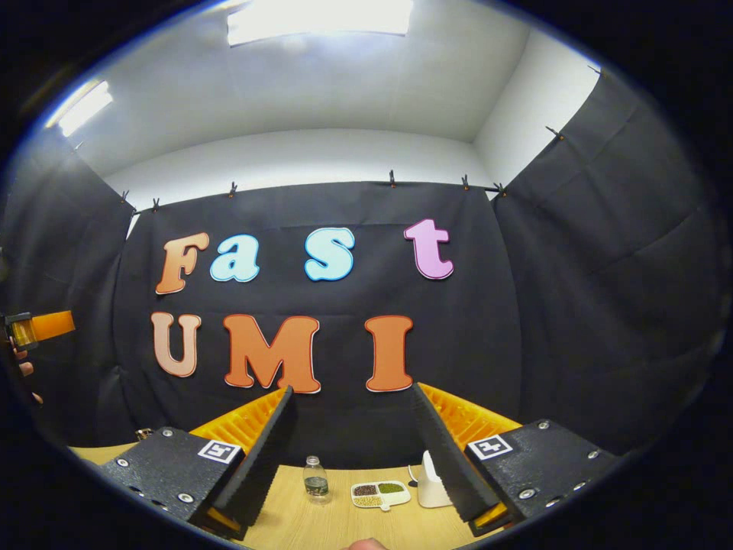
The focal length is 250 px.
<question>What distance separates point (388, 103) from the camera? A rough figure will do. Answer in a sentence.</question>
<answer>The depth is 2000 mm.</answer>
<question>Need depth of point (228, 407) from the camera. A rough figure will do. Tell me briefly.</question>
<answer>Maybe 650 mm.</answer>
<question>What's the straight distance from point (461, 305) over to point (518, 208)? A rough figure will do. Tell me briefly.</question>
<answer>Looks like 673 mm.</answer>
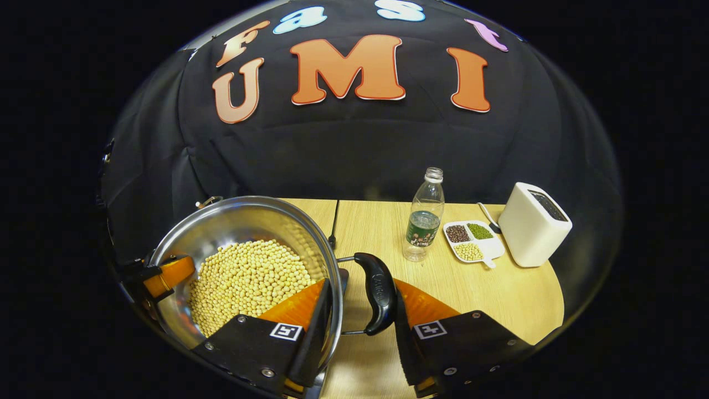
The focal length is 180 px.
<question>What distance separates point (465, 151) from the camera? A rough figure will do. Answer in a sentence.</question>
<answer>The depth is 505 mm.</answer>
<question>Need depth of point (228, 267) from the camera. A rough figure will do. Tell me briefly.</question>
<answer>Maybe 170 mm.</answer>
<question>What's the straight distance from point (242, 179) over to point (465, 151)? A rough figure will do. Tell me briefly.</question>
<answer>Looks like 890 mm.</answer>
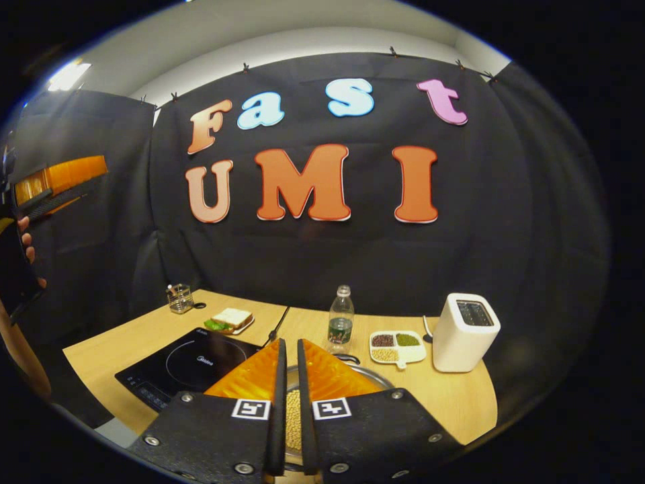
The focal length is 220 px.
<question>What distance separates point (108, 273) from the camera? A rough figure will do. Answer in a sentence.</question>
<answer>The depth is 621 mm.</answer>
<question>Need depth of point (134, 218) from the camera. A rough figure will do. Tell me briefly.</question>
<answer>Maybe 767 mm.</answer>
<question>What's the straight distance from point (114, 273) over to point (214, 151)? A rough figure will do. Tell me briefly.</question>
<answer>Looks like 821 mm.</answer>
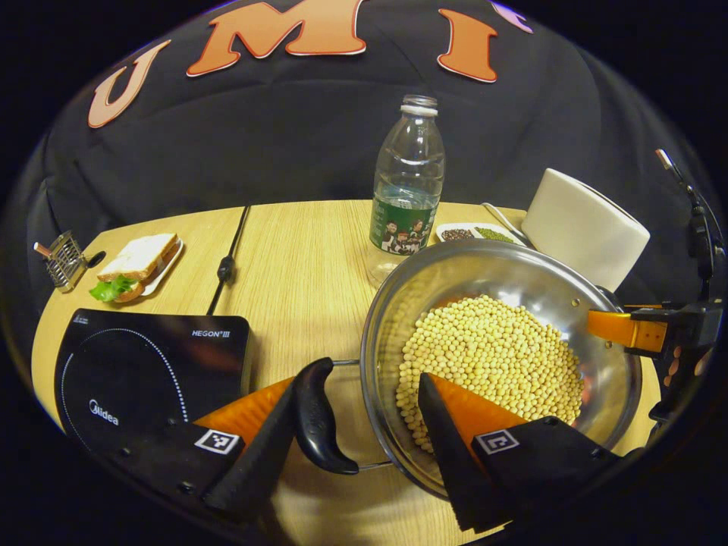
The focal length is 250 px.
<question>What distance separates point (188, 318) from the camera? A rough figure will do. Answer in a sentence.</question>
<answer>The depth is 182 mm.</answer>
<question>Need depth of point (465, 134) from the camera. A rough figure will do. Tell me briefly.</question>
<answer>Maybe 466 mm.</answer>
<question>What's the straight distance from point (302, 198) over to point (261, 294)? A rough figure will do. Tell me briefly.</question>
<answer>Looks like 362 mm.</answer>
